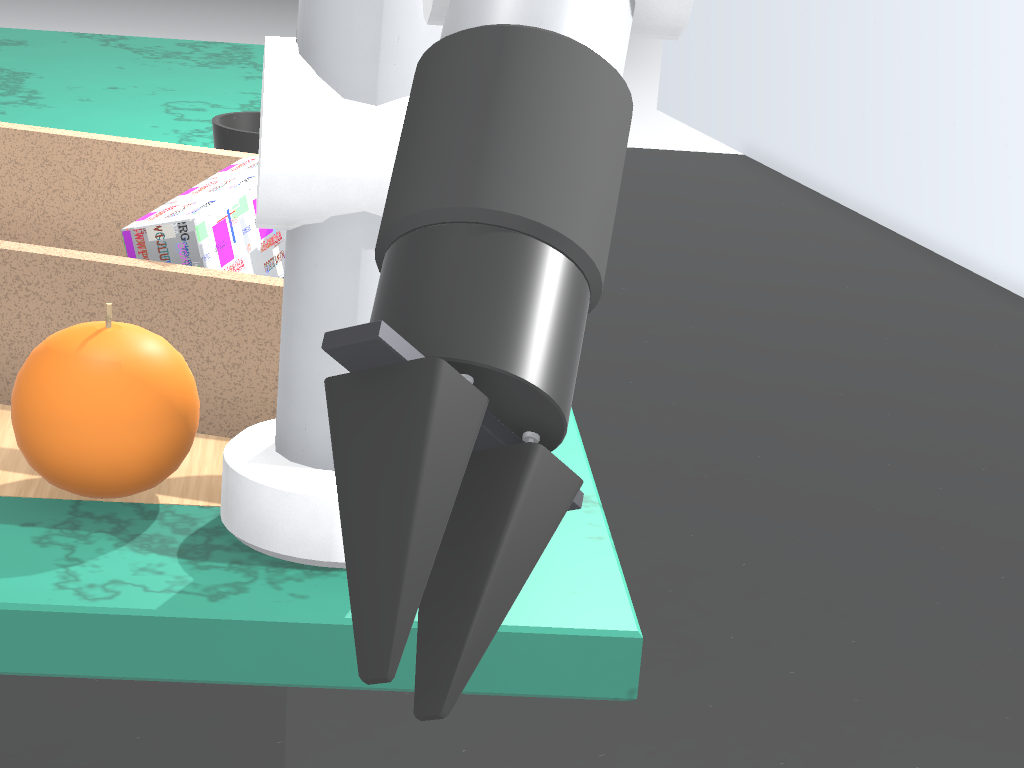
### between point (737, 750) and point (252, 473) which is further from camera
point (737, 750)

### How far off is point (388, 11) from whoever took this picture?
0.95 metres

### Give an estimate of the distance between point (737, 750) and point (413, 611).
2.05 metres

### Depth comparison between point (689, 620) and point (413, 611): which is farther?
point (689, 620)

